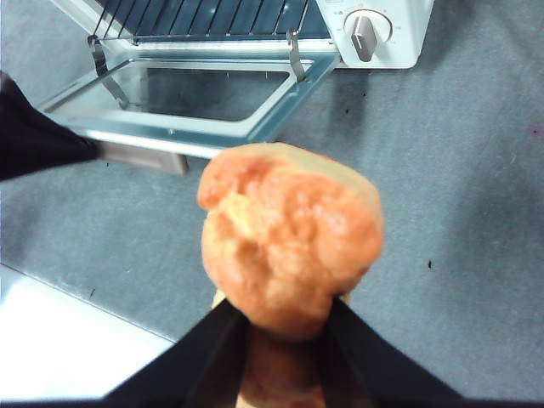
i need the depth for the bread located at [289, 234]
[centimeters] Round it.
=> ~9 centimeters
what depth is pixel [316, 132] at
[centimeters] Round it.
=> ~38 centimeters
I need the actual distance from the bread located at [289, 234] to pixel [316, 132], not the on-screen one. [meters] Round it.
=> ~0.30 meters
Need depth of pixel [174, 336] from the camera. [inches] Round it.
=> ~14 inches
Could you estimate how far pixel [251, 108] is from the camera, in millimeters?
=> ~419 millimeters
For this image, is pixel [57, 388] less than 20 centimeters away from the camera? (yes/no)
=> no
